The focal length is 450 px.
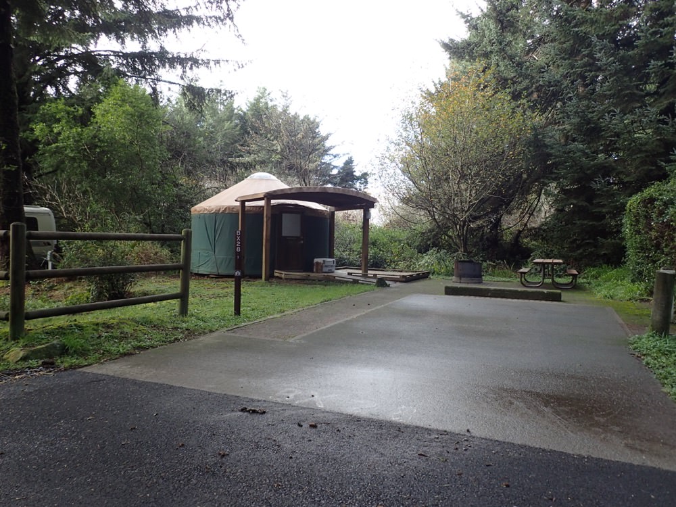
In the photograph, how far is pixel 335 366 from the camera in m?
3.62

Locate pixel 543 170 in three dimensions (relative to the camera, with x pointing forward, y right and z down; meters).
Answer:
(13.51, 6.23, -2.51)

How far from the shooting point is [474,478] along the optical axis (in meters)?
1.90

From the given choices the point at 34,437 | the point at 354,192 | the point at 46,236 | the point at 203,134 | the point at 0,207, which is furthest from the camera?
the point at 203,134

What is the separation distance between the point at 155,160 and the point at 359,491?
515 inches

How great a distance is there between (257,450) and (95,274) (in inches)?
117

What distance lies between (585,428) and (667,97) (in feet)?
39.5

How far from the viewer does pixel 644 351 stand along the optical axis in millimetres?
4137

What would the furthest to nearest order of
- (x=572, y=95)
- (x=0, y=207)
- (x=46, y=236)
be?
(x=572, y=95), (x=0, y=207), (x=46, y=236)

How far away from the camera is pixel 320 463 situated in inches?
79.5

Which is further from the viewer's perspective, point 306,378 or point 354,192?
point 354,192

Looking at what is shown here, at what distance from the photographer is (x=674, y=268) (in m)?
6.28

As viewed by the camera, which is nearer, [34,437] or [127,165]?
[34,437]

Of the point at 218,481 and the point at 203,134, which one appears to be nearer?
the point at 218,481

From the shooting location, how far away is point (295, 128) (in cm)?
2203

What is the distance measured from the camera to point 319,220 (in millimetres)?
12930

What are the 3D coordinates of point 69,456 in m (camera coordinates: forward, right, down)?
(2.04, -1.23, 0.93)

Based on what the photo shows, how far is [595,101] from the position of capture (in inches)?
494

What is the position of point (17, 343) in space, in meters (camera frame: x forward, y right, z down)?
(3.63, -2.61, 0.73)

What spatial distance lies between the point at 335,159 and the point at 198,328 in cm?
2232

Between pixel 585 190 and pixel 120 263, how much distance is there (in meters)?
12.1

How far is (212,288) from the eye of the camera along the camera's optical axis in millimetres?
9422

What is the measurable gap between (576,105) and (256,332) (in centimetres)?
1152
